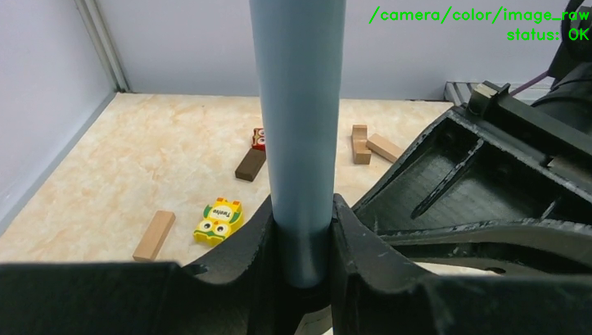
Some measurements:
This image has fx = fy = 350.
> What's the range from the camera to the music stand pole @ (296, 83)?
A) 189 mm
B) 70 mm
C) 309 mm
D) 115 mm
B)
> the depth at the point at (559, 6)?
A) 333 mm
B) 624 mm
B)
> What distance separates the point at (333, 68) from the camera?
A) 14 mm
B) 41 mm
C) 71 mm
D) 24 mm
C)
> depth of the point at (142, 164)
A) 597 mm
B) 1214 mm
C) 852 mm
A)
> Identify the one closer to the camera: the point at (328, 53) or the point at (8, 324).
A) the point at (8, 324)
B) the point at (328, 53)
A)
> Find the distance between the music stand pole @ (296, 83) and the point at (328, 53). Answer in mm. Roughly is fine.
9 mm
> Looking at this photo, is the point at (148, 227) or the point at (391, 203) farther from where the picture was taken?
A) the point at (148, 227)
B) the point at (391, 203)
A)
